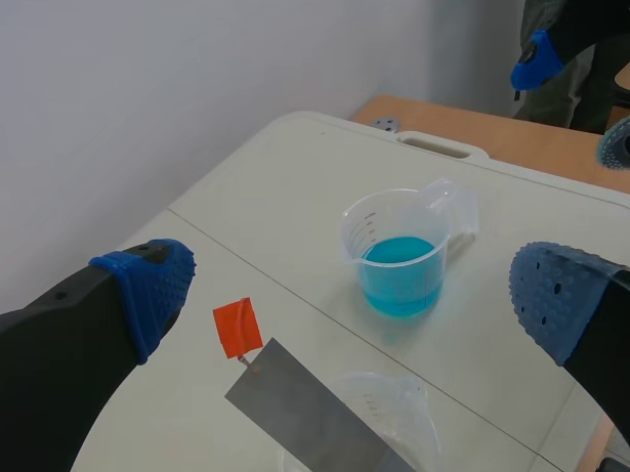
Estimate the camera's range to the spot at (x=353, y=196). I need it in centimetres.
49.5 centimetres.
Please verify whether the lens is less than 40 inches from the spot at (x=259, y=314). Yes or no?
Yes.
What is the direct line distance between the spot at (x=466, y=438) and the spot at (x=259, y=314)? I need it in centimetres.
21.8 centimetres.
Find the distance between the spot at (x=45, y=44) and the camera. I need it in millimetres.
534 millimetres.
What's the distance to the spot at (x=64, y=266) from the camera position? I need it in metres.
0.641 metres.
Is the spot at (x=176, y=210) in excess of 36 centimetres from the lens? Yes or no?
Yes.
